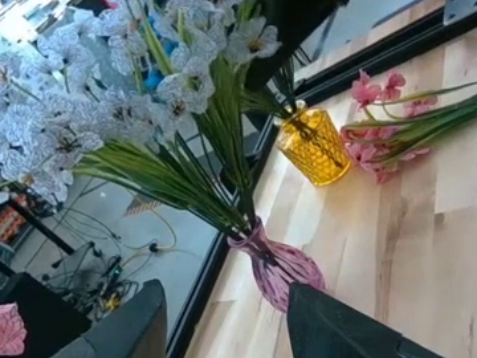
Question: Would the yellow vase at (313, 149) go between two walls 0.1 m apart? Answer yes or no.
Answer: Yes

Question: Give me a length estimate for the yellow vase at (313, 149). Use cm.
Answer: 9.5

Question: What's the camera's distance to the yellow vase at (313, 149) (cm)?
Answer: 52.4

